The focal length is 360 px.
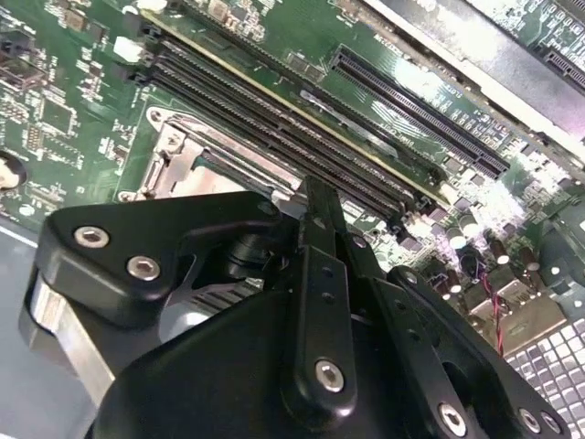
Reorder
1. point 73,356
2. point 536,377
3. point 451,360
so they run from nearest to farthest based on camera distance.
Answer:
point 73,356, point 451,360, point 536,377

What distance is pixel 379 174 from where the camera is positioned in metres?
0.18

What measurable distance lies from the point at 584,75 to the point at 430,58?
0.326ft

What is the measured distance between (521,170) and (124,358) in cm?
17.9

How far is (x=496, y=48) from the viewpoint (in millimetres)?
80

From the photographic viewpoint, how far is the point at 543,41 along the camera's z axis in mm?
135

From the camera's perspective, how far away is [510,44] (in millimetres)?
80

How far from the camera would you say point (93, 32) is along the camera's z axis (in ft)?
0.51

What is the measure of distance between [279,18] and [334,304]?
11.9 cm

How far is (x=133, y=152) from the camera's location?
7.44 inches

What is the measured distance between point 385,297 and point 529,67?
6.4 cm

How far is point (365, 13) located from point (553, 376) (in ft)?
0.58

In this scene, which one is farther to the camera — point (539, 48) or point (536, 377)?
point (536, 377)

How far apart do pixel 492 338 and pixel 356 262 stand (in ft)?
0.44

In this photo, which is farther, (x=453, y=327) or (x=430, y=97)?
(x=430, y=97)

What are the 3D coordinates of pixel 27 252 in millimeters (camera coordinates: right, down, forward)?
(-164, 22, 223)

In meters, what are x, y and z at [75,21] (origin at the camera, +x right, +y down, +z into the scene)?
(-0.093, -0.084, 0.154)

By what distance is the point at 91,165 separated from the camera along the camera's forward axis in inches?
7.75

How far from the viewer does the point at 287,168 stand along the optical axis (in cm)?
18.1

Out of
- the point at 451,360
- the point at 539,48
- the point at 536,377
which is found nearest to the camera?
the point at 451,360

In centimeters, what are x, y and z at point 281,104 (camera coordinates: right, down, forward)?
(-0.5, -5.1, 16.3)

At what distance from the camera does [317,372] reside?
0.205 feet

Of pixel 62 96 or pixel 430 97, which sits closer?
pixel 430 97
